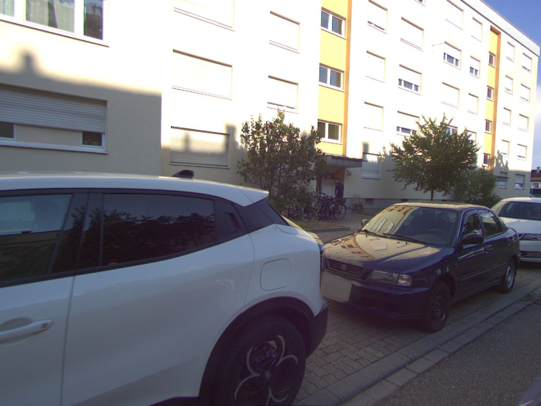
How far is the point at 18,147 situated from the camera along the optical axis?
8.27 metres

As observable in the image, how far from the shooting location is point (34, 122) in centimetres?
856

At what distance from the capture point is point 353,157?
54.3 ft

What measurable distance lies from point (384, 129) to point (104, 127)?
50.2 feet

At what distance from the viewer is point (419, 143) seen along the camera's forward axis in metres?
16.9

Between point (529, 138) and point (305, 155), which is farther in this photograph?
point (529, 138)

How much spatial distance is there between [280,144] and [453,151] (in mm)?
8302

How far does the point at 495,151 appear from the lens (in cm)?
2796

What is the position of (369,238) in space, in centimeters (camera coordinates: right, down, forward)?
(131, 45, 436)

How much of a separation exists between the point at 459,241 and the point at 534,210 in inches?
277

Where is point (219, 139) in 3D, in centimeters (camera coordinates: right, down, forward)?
(-208, -254, 1397)

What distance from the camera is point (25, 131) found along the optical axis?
886 cm

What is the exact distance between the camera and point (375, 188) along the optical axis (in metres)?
19.4

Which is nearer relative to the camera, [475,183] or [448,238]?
[448,238]

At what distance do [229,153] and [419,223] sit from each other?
9.87 metres

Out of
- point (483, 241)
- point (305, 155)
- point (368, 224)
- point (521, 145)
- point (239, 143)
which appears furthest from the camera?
point (521, 145)

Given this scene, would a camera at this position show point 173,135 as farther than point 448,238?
Yes

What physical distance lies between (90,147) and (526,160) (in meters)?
37.3

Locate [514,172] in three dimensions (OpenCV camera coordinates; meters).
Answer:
(22.75, -2.71, 30.11)

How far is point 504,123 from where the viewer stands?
1117 inches

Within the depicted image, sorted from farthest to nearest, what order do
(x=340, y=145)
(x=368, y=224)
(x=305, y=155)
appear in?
(x=340, y=145) → (x=305, y=155) → (x=368, y=224)

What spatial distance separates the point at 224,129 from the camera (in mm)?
13905

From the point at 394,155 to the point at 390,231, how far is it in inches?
569
